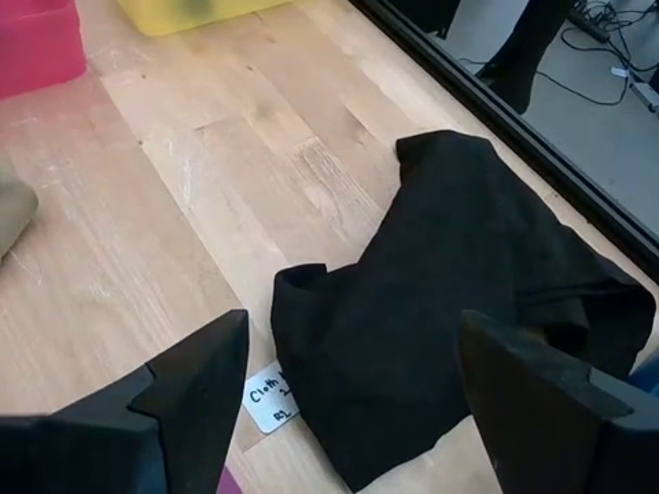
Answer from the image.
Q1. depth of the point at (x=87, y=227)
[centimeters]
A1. It's roughly 32.2 cm from the lens.

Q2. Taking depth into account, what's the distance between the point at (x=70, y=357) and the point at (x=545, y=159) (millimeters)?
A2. ~414 mm

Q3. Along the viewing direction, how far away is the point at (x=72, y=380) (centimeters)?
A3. Close to 26.6 cm.

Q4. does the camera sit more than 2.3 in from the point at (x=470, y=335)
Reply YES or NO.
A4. YES.

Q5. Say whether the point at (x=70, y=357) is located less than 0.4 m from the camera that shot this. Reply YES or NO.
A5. YES.

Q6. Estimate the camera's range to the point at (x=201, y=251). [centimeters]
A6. Its depth is about 32.6 cm.

